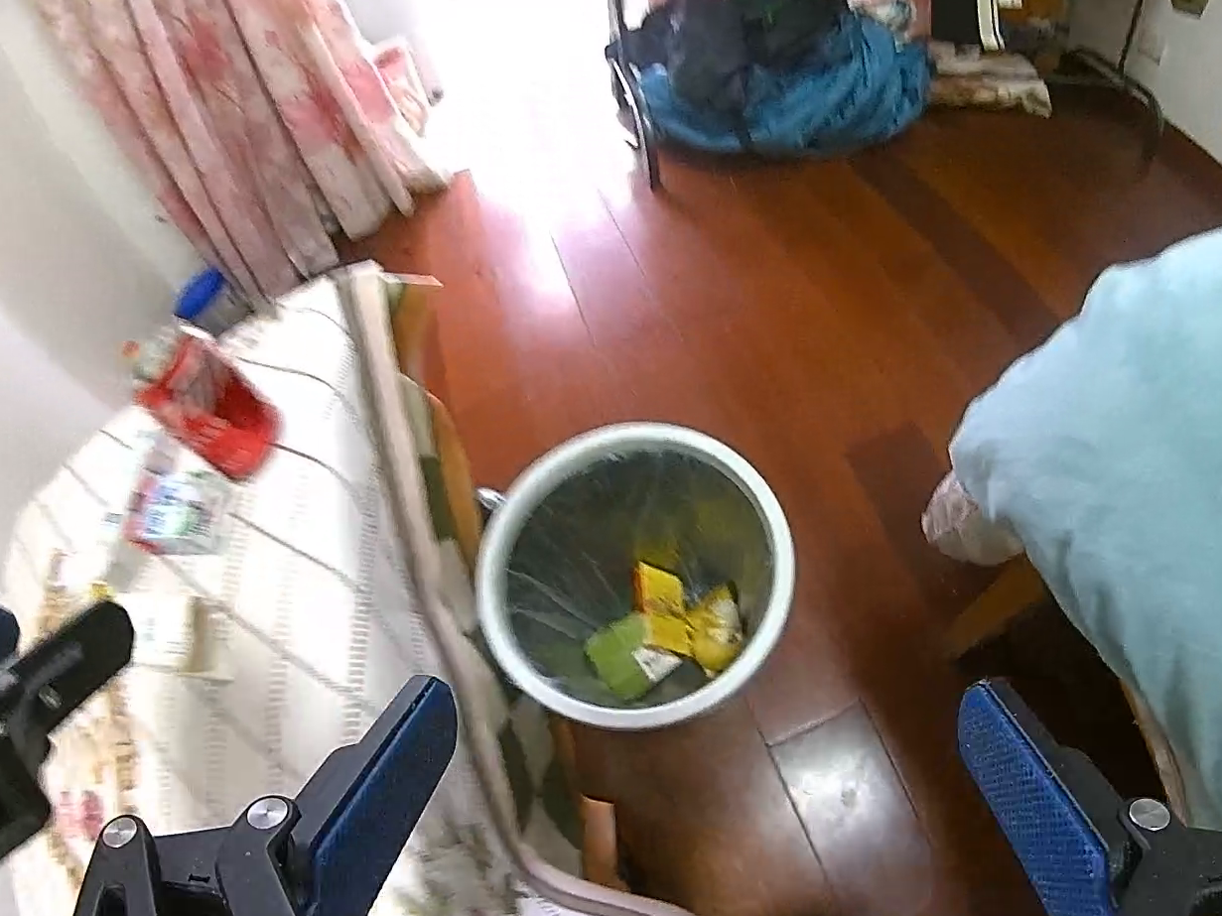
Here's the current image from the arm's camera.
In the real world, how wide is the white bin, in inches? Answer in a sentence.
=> To fit around the white bin, the fingers should spread 9.4 inches.
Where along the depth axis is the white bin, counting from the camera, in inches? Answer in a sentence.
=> Along the camera's viewing axis, the white bin is 18.6 inches out.
